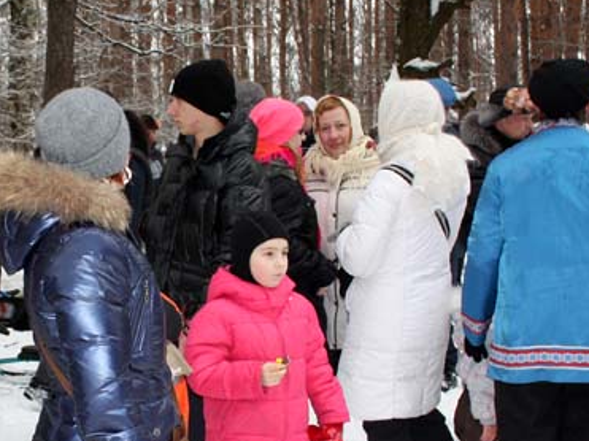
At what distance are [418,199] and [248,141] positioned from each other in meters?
0.92

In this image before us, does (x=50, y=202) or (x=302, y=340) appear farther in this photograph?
(x=302, y=340)

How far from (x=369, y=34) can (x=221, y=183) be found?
35075 millimetres

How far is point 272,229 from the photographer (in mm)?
4385

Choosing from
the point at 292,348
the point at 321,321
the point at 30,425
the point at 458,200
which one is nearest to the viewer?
the point at 292,348

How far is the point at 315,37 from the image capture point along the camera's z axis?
2507 centimetres

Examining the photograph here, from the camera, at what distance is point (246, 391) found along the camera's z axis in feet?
14.0

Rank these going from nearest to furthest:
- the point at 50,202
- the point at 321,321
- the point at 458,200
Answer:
the point at 50,202
the point at 458,200
the point at 321,321

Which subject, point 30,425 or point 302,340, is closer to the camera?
point 302,340

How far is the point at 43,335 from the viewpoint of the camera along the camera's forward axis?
2644mm

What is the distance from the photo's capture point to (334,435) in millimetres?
5014

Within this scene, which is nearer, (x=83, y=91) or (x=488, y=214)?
(x=83, y=91)

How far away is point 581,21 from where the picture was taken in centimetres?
2901

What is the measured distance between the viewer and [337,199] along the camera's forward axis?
6.24 metres

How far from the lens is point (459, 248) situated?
8145 millimetres

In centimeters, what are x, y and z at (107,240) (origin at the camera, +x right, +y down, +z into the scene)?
(-46, 5, 268)

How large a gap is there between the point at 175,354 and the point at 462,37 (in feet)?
82.2

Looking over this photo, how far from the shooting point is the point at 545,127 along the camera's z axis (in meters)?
5.00

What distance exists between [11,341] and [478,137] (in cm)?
561

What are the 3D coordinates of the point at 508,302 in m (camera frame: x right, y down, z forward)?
(0.89, 0.35, 4.86)

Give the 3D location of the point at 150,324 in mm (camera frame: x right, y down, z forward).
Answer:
(-360, 260, 2749)

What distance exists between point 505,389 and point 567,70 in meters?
1.36

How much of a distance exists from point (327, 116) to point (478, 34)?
125ft
